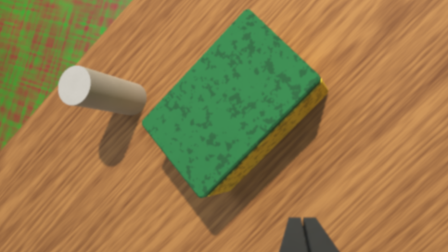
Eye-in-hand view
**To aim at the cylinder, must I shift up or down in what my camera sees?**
up

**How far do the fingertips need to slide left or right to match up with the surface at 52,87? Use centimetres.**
left 19.0 cm

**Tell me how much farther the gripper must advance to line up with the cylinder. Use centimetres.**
11.0 cm

